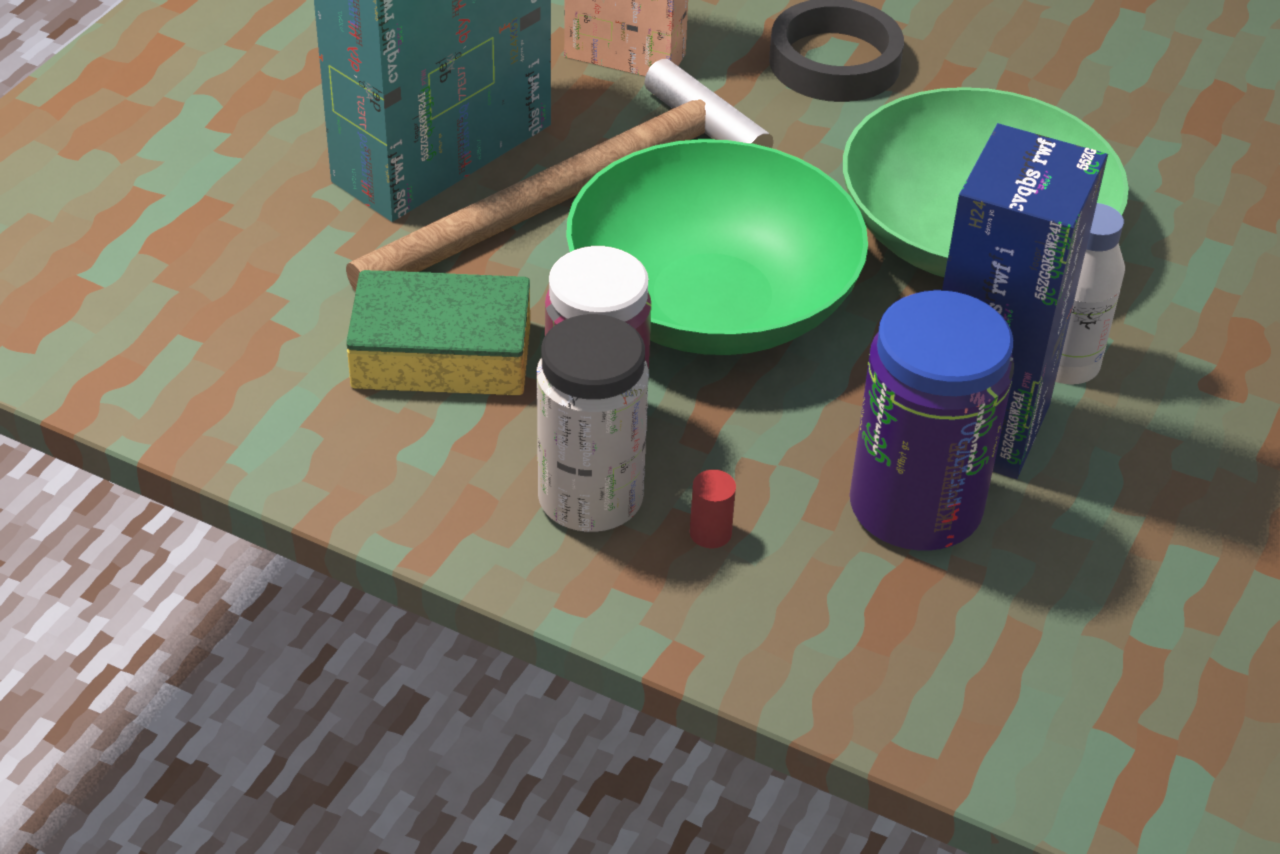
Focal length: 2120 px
For the hammer @ 569,174 versus the jar @ 591,422, closer to the camera is the jar.
The jar @ 591,422 and the sponge @ 439,332 are 17 cm apart.
The real-world distance between the hammer @ 569,174 and the box @ 1025,261 is approximately 38 cm.
The camera is separated from the sponge @ 439,332 by 130 cm.
